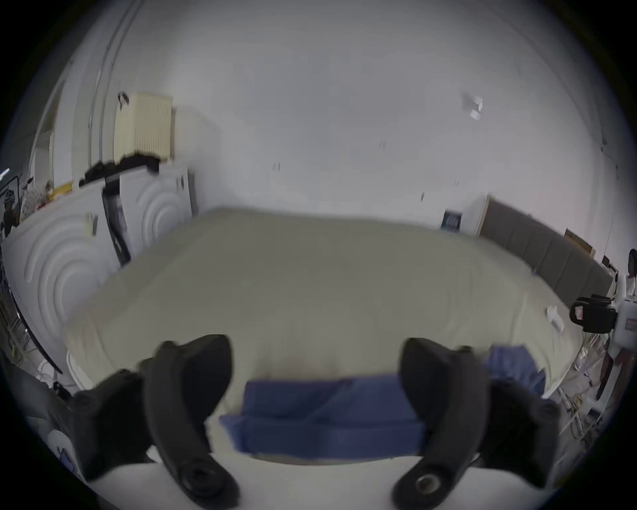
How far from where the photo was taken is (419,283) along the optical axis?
678 mm

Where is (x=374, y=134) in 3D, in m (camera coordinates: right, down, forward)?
(0.340, -0.747, 0.978)

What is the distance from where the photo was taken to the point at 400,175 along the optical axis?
1.071 metres

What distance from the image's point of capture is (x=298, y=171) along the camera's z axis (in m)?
1.085

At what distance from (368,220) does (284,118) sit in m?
0.856

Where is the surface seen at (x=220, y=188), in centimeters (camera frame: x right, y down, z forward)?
(-67.8, -46.3, 112.7)

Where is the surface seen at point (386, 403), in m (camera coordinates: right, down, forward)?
(0.122, 0.270, 0.259)

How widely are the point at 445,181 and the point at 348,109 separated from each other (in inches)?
31.90

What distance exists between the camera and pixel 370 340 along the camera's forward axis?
0.420 metres

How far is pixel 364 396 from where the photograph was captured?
281 millimetres

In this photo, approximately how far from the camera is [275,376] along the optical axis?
318mm

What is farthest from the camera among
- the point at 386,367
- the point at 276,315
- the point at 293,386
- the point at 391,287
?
the point at 391,287

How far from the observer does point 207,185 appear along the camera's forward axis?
1.116 m

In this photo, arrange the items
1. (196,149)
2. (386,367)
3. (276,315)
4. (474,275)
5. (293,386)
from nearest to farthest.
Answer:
(293,386) → (386,367) → (276,315) → (474,275) → (196,149)

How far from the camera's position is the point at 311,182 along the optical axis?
3.646ft

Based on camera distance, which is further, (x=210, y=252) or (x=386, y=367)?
(x=210, y=252)

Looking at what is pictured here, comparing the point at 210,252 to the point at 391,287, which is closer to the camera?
the point at 391,287

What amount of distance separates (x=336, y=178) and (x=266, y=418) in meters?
1.166

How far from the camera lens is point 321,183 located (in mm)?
1113

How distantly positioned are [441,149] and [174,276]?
164.7 cm

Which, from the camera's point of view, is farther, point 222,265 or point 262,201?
point 262,201

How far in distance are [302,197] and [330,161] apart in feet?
0.941

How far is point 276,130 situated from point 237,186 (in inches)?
17.41
